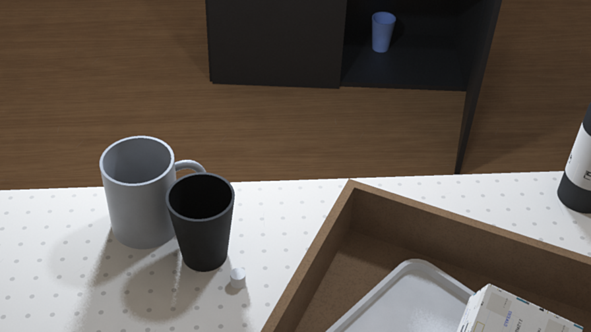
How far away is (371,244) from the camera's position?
91.1 cm

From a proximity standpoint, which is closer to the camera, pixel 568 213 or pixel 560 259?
pixel 560 259

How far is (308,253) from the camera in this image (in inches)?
31.62

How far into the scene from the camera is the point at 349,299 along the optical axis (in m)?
0.851

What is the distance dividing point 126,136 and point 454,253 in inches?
54.59

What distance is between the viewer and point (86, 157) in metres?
2.029

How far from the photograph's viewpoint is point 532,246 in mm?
822

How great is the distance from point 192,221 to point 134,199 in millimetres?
83

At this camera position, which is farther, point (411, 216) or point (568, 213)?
point (568, 213)

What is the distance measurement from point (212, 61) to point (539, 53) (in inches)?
41.10

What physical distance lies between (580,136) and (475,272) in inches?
8.19

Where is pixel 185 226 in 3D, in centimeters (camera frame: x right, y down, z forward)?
(-11.6, 6.5, 81.4)

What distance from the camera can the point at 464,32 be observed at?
7.573ft

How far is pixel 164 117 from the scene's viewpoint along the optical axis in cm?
215.7

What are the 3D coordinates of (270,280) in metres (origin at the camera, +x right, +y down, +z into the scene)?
(-0.028, 0.130, 0.871)

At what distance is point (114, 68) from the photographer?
232.0 centimetres

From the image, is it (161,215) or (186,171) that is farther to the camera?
(186,171)
